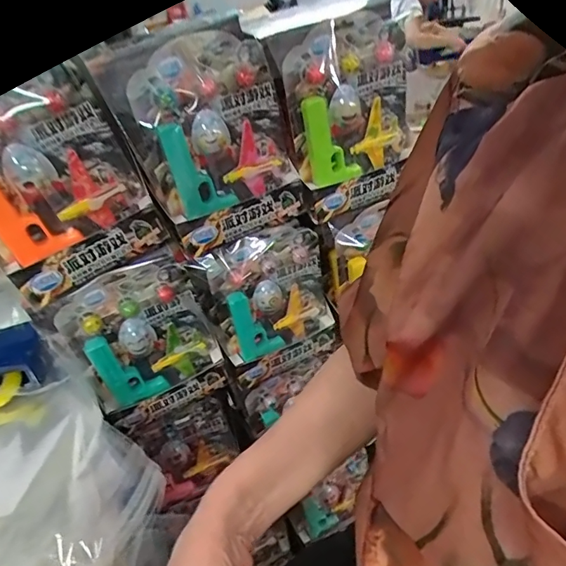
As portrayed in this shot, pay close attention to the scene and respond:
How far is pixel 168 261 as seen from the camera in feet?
1.62

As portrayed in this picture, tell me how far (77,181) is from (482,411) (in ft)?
1.28

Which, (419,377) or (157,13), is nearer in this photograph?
(419,377)

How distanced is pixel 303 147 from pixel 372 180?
0.09 m

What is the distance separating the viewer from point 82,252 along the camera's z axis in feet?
1.40

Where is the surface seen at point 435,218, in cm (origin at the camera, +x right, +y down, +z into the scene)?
(6.9, -2.9, 20.8)

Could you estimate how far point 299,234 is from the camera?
1.766 ft

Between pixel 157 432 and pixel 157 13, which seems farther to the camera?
pixel 157 13

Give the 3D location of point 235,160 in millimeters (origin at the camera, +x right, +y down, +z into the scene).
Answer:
(-50, -129, 482)

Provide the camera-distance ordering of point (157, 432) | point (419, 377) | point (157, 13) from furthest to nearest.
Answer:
1. point (157, 13)
2. point (157, 432)
3. point (419, 377)

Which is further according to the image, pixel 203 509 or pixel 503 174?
pixel 203 509

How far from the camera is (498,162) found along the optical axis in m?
0.19

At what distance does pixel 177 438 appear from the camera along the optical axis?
60.5 cm

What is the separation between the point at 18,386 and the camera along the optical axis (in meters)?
0.54

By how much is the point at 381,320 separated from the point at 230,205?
254 millimetres

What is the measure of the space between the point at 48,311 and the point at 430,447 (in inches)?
14.95

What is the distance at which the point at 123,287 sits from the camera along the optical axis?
0.47 m

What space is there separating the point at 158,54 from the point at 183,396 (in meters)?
0.37

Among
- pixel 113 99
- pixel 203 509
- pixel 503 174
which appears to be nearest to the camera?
pixel 503 174

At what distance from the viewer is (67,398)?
0.56m

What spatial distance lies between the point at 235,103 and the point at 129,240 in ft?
0.56

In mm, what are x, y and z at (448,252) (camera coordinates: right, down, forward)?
(77, -14, 213)

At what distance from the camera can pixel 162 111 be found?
0.42 meters
